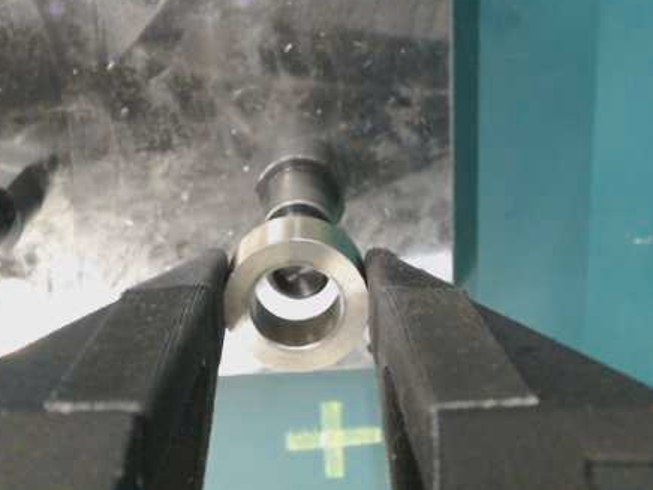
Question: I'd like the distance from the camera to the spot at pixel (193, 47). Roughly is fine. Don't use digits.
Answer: Twenty-one centimetres

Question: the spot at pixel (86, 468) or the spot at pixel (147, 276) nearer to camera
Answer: The spot at pixel (86, 468)

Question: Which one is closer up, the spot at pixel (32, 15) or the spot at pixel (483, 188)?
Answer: The spot at pixel (32, 15)

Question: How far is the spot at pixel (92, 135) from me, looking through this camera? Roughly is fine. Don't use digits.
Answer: Twenty-two centimetres

